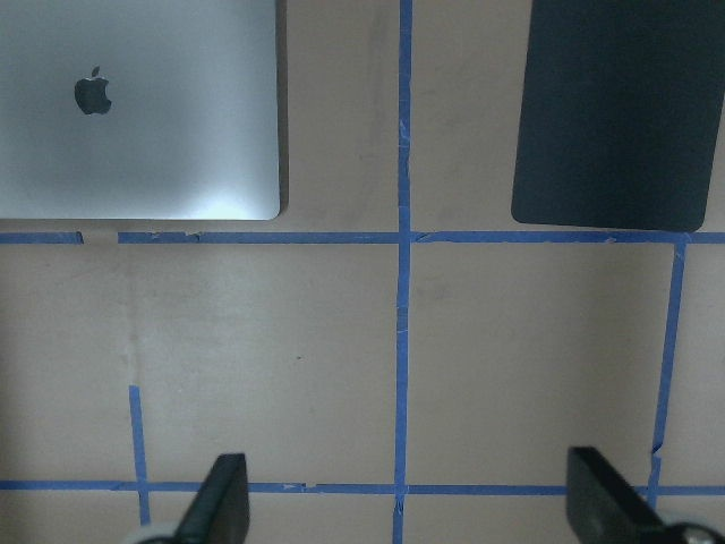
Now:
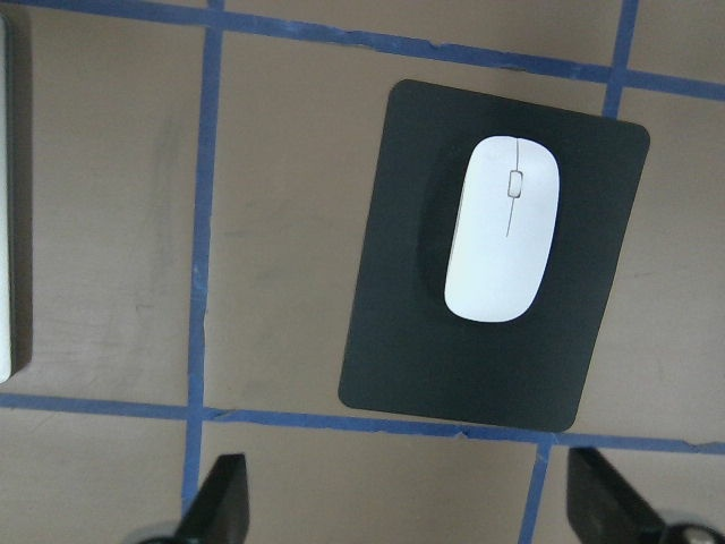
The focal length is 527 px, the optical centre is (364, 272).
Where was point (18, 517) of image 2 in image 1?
[280, 329]
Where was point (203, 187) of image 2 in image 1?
[404, 60]
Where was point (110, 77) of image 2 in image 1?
out of view
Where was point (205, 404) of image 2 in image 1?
[412, 229]
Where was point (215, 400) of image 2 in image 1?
[419, 225]
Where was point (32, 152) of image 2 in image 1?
[286, 48]
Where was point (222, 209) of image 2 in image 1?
[418, 74]
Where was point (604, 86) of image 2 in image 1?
out of view
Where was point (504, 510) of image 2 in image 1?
[651, 303]
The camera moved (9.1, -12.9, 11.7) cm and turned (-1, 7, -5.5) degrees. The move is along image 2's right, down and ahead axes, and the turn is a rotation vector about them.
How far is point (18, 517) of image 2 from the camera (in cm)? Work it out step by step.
In image 1: (280, 329)
Lens distortion: small
Without the rotation = (280, 329) rotated by (1, -7, 5.5) degrees = (208, 310)
Shift in y = 310 - 517 = -207 px
Pixels from centre = 310 - 272 = 38 px
Depth = (focal length * move down - pixels from centre * move ahead) / shift = (527 * (-12.9) - 38 * 11.7) / (-207) = (-6798.3 - 444.6) / (-207) = -7242.9 / (-207) = 35.0 cm
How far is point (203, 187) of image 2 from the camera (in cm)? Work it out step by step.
In image 1: (404, 60)
Lens distortion: small
Without the rotation = (404, 60) rotated by (1, -7, 5.5) degrees = (360, 52)
Shift in x = 360 - 203 = 157 px
Pixels from centre = 360 - 364 = -4 px
Depth = (focal length * move right - pixels from centre * move ahead) / shift = (527 * 9.1 - (-4) * 11.7) / 157 = (4795.7 - (-46.8)) / 157 = 4842.5 / 157 = 30.8 cm
